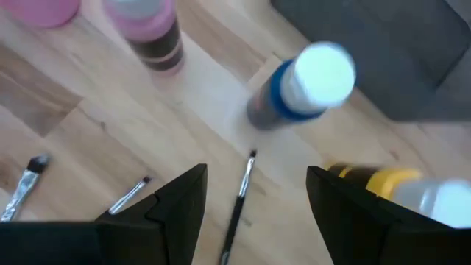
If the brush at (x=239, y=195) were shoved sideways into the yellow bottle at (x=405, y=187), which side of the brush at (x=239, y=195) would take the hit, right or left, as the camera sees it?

right

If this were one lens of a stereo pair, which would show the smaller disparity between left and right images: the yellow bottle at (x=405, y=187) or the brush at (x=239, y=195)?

the brush

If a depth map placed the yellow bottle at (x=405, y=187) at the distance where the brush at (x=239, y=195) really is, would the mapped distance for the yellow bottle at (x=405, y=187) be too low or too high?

too high

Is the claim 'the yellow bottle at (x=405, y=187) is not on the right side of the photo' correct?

no

